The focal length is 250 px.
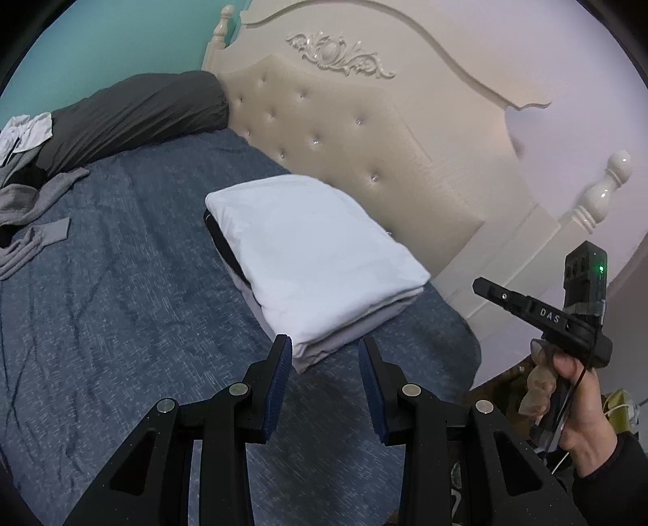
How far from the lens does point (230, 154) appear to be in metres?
0.636

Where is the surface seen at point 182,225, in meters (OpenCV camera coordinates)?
(-0.292, -0.092, 0.433)

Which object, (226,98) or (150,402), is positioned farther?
(226,98)

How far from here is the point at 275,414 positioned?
0.073 m

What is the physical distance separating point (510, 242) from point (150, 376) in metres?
0.660

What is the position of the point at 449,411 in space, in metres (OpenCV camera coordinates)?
(0.040, 0.046, 0.064)

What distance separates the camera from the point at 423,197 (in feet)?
1.540

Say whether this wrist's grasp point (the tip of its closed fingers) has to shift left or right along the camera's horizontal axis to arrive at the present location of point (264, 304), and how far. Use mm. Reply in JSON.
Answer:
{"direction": "left", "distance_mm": 65}

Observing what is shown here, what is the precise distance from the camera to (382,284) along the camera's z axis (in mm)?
289

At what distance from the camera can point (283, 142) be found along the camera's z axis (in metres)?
0.603

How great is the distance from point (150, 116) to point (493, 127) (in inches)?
35.45

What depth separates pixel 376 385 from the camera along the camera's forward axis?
81 millimetres

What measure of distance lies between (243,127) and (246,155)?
12.2 centimetres

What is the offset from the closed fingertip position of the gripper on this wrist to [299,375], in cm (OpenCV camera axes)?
(-3.9, 11.6, 20.0)

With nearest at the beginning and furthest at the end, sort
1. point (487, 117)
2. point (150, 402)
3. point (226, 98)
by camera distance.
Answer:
1. point (150, 402)
2. point (487, 117)
3. point (226, 98)

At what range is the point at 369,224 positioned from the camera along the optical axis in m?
0.364

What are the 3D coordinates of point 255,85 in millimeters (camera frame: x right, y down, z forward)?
(-209, -549, 550)

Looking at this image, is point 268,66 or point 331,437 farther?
point 268,66

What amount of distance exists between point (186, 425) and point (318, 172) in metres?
0.607

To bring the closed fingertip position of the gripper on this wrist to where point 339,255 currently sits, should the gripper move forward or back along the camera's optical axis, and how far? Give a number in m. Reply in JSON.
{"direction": "forward", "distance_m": 0.166}

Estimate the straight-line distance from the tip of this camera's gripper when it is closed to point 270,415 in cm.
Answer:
6.6

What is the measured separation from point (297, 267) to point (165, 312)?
9.14 inches

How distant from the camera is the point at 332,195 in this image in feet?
1.260

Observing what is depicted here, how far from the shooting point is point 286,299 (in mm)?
247

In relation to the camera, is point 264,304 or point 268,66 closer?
point 264,304

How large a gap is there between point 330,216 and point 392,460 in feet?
1.203

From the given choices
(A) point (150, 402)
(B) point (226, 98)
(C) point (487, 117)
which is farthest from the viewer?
(B) point (226, 98)
